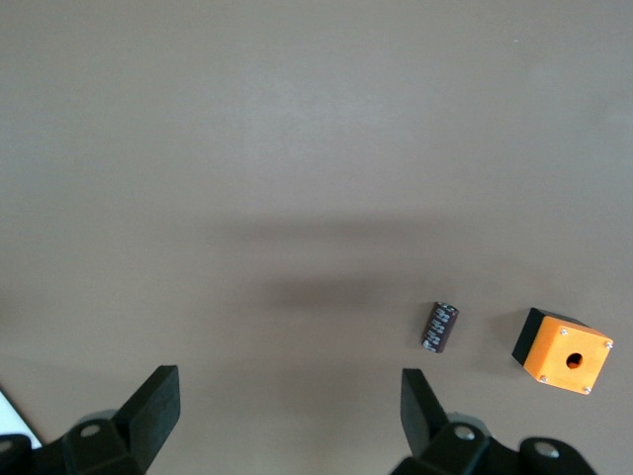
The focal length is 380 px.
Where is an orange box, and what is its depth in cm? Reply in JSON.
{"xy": [559, 350], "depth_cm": 46.2}
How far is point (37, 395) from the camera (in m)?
0.537
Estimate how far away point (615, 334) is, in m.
0.524
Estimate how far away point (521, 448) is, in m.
0.099
